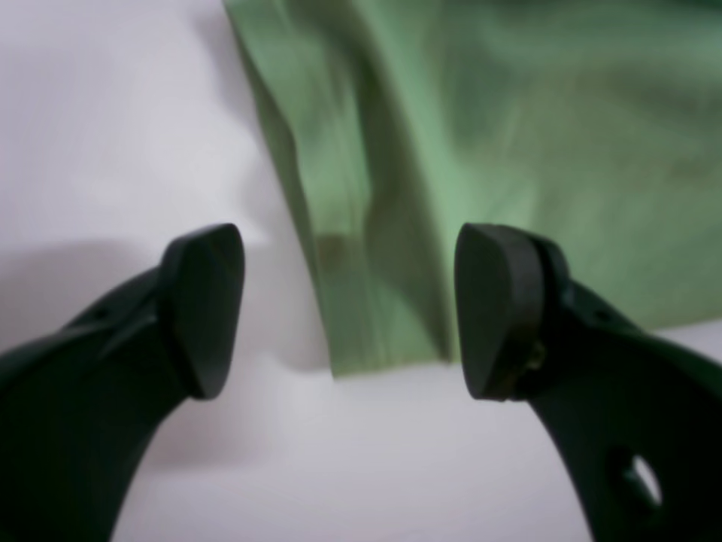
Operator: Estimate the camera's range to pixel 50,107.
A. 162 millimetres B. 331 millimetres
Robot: A
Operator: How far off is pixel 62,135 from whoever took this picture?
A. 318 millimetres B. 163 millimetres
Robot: B
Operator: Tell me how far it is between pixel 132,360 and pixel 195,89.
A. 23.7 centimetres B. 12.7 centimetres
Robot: B
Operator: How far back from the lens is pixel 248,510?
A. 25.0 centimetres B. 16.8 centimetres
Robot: B
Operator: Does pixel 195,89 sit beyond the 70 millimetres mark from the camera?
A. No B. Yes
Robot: B
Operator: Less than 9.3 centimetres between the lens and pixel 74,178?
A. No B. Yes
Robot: A
